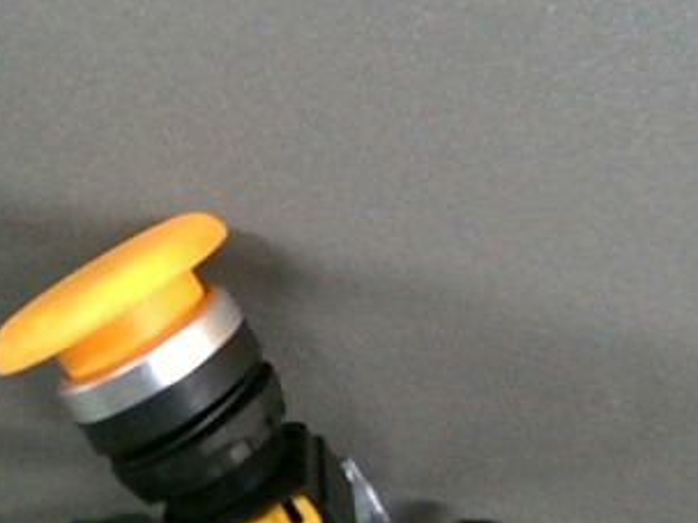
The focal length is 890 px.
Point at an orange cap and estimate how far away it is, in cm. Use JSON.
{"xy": [137, 296], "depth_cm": 12.5}
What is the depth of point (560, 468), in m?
0.16
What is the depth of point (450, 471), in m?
0.16
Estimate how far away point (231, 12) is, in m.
0.14
